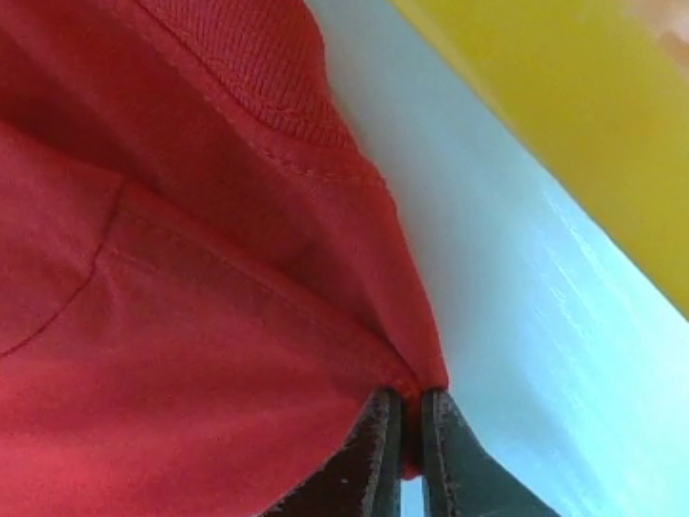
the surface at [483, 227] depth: 13.4 cm
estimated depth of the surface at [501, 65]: 5.2 cm
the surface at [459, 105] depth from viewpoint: 12.5 cm
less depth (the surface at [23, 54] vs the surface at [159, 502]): The surface at [23, 54]
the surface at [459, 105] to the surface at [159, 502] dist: 11.4 cm
